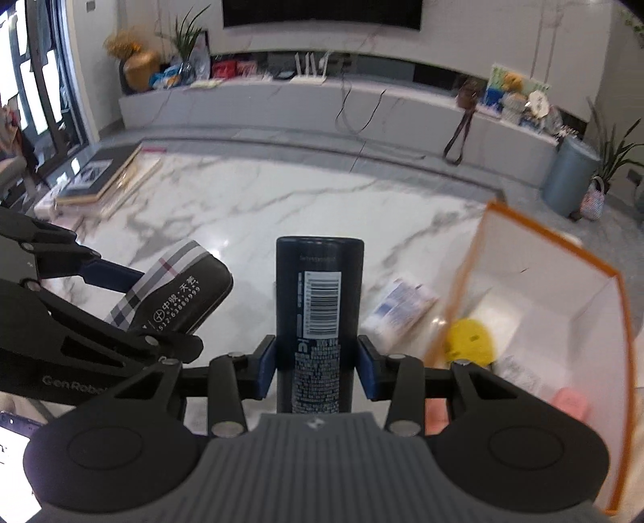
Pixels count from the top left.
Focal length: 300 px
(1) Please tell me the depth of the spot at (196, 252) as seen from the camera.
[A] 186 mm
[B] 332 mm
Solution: A
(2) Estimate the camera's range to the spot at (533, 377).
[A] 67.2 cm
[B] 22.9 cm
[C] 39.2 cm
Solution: B
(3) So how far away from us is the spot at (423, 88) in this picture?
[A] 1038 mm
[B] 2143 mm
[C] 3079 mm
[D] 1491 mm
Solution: D
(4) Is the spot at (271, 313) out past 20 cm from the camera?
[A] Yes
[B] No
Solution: A
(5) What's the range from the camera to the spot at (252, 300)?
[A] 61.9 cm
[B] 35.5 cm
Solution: B
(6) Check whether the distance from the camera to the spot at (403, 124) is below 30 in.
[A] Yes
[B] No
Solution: B
